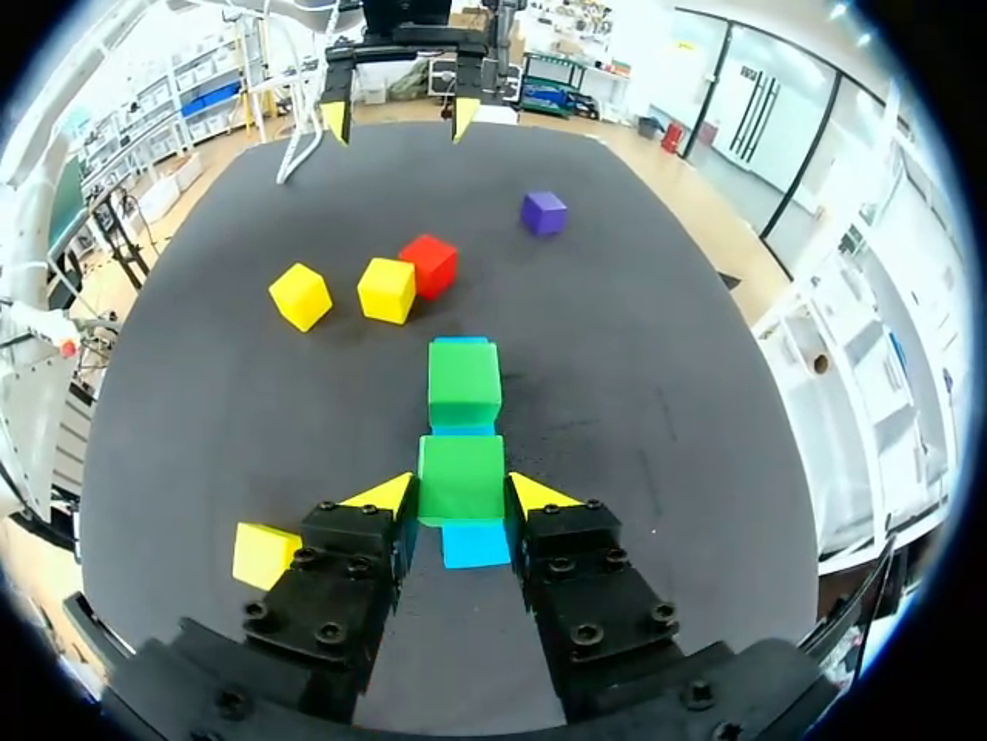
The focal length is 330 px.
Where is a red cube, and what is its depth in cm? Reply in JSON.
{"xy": [434, 258], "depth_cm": 21.5}
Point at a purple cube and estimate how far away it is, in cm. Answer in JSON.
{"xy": [543, 212], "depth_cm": 26.6}
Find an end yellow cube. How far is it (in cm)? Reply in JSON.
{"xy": [266, 548], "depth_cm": 10.9}
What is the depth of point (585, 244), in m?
0.287
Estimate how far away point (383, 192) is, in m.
0.307
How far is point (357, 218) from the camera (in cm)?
27.9
